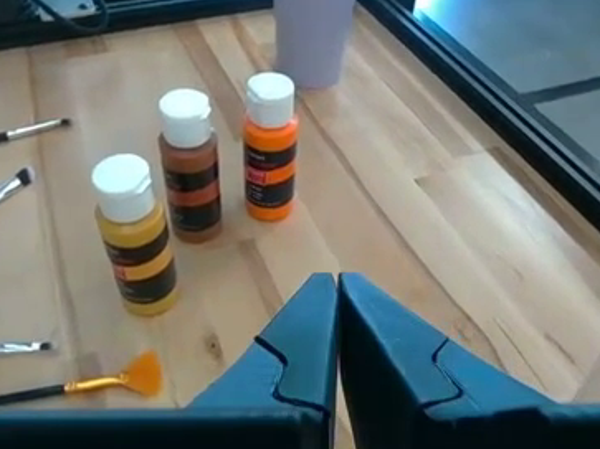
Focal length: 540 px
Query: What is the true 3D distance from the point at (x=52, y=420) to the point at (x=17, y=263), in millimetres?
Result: 337
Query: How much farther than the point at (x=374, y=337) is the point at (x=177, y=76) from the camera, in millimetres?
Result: 396
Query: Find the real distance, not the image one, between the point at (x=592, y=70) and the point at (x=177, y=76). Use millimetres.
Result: 2139
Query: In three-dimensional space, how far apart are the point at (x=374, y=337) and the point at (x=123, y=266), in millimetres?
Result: 222
